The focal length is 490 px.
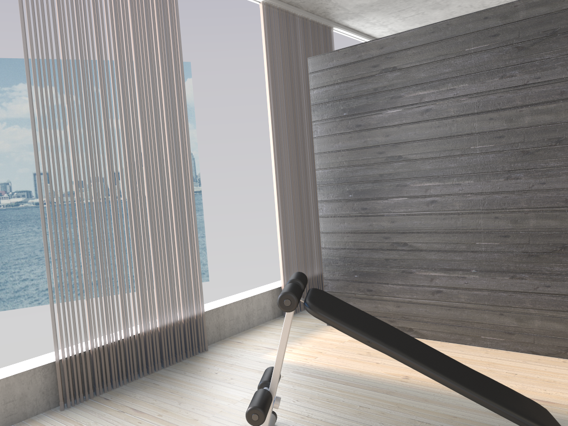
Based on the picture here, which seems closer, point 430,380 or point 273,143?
point 430,380

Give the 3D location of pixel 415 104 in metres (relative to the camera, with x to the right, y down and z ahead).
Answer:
(0.90, -0.75, 3.37)

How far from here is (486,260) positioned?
3.16 m

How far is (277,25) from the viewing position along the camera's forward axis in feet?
14.2

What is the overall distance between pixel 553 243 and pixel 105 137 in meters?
2.77

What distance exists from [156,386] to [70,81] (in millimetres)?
1873

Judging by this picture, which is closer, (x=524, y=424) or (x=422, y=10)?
(x=524, y=424)

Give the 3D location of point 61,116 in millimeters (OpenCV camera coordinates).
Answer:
(-13486, -5861, 29787)

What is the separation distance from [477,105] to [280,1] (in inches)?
81.9

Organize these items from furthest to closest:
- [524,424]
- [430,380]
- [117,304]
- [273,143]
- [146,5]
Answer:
1. [273,143]
2. [146,5]
3. [117,304]
4. [430,380]
5. [524,424]

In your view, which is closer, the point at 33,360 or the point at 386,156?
the point at 33,360

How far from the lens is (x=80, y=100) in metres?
2.87

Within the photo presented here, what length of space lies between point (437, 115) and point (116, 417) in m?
2.66

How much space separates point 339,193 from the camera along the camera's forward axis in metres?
3.80

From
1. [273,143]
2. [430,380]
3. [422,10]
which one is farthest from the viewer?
[422,10]

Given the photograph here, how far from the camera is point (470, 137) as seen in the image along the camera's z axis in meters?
3.15

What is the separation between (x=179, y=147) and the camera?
135 inches

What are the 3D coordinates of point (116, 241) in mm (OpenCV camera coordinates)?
(-1033, 172, 3029)

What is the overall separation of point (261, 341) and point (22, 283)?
2996cm

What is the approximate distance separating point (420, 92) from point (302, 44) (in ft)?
5.51

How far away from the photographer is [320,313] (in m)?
1.92

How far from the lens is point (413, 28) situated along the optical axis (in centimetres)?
538

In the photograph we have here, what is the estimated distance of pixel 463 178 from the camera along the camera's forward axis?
320cm
